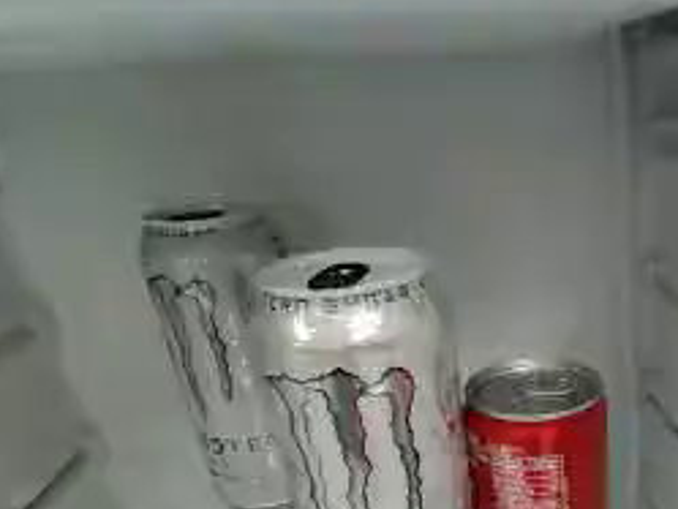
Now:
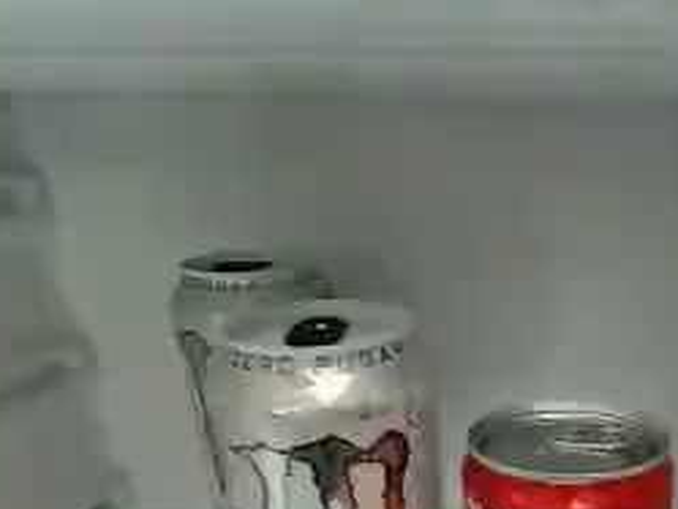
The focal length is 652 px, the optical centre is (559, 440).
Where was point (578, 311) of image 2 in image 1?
[497, 239]
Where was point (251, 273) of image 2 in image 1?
[209, 220]
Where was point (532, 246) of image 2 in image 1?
[449, 182]
